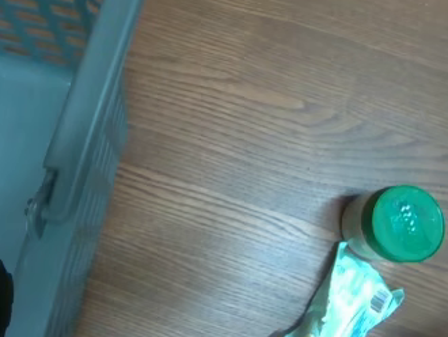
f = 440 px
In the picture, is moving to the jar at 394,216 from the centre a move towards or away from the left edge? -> away from
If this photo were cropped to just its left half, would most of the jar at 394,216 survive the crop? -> no
